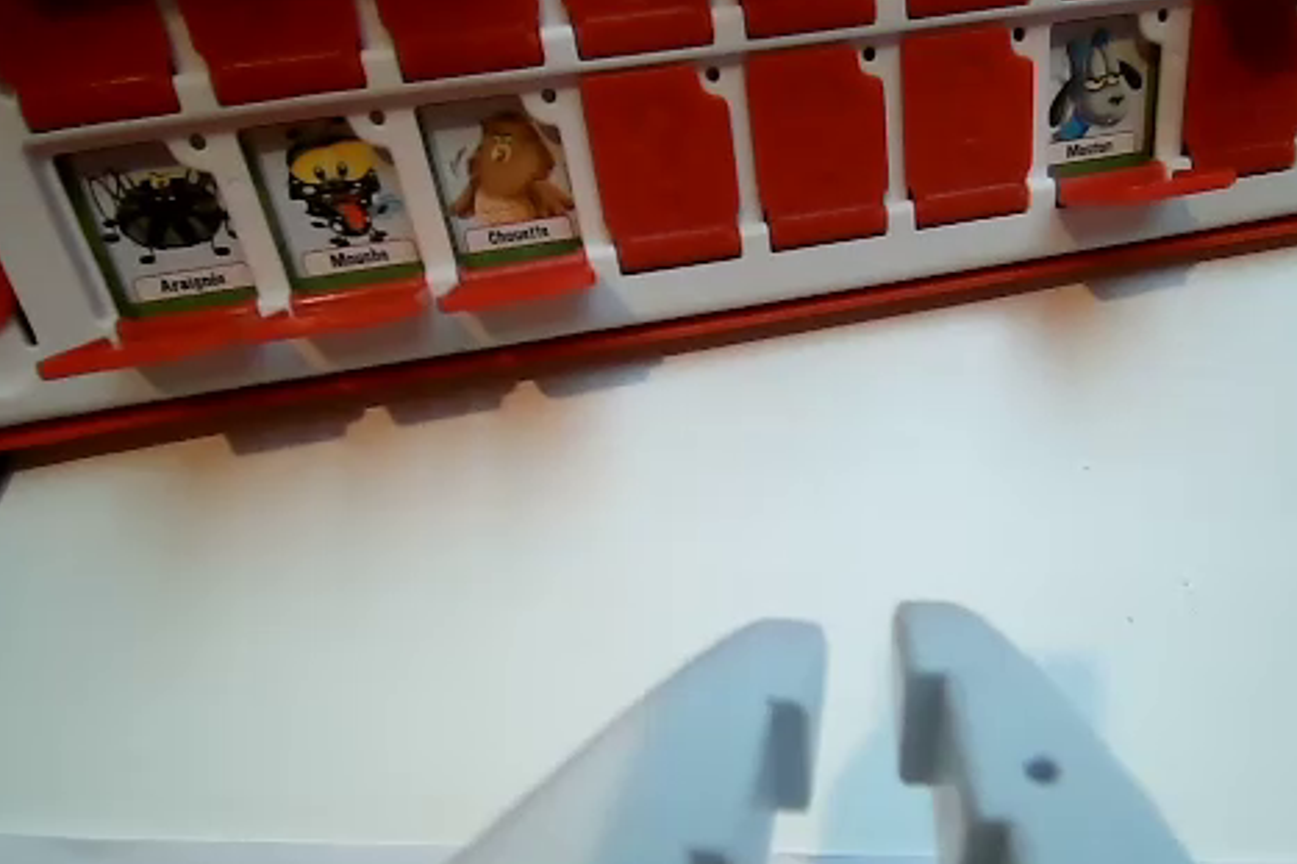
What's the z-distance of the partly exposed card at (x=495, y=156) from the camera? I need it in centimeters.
18.7
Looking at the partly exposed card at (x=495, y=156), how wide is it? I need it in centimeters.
2.4
